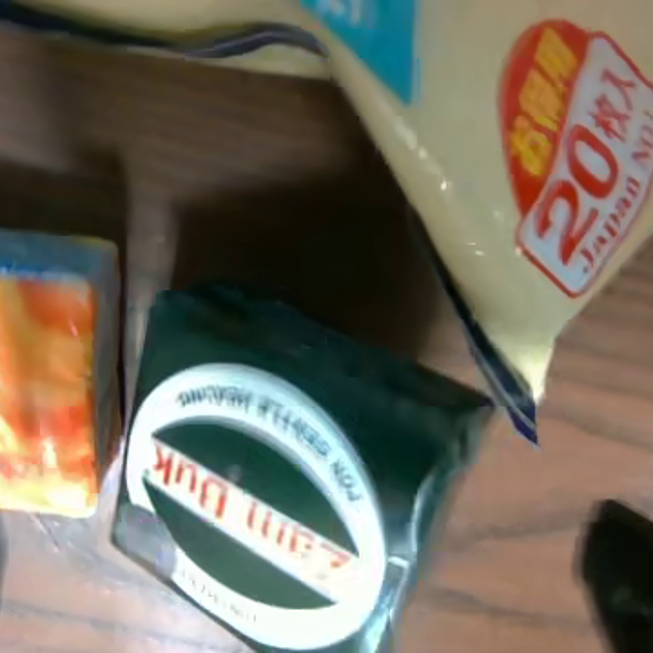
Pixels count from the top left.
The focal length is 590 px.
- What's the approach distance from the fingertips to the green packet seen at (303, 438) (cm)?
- approx. 0.9cm
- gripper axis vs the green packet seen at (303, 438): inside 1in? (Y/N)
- Y
